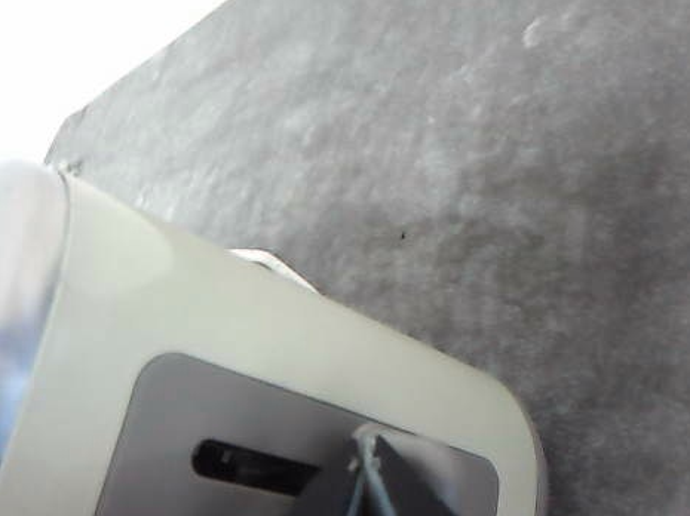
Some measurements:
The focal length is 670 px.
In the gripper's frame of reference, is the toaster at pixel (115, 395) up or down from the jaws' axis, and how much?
Up: 0.7in
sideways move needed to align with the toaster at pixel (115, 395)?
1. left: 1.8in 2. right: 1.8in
1. left: 1.8in
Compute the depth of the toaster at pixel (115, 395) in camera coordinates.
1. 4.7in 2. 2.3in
1. 4.7in
